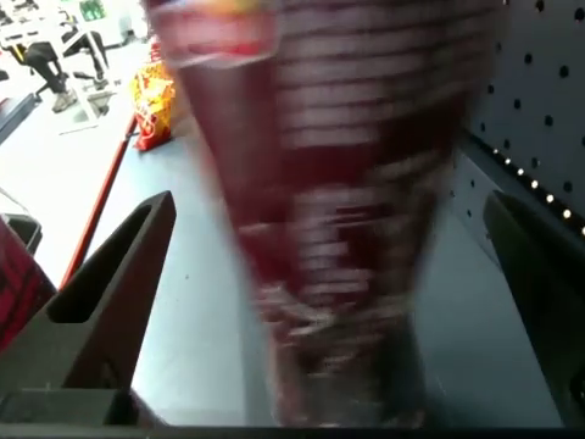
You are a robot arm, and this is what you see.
depth at the spot at pixel column 180, row 255: 305 mm
distance from camera to the spot at pixel column 18, row 126: 3031 mm
the spot at pixel column 87, row 90 depth value: 3255 mm
less depth (the spot at pixel column 545, row 167 vs the spot at pixel column 439, row 270): the spot at pixel column 545, row 167
depth reading for the spot at pixel column 552, row 268: 88 mm
the spot at pixel column 246, row 406 z-depth: 205 mm
